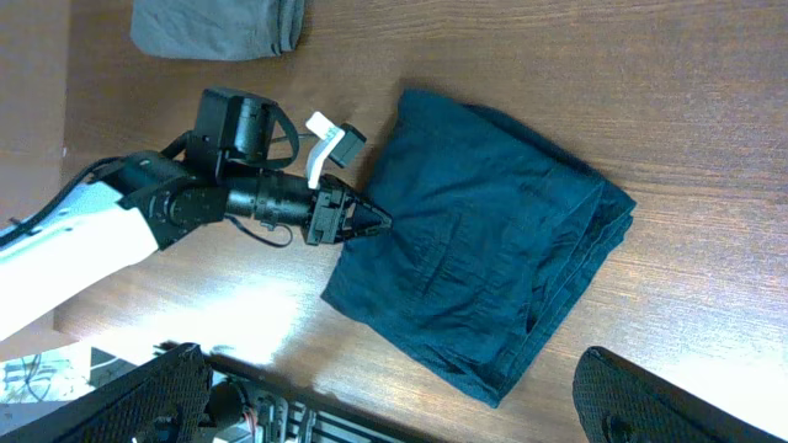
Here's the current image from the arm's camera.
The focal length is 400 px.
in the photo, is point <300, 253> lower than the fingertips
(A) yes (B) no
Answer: B
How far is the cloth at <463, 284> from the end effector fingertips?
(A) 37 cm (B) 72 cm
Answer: A
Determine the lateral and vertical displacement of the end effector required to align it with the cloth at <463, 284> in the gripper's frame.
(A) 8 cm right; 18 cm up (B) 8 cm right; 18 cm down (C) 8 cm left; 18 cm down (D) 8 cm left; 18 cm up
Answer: B
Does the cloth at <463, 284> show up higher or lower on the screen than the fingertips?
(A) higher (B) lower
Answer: A
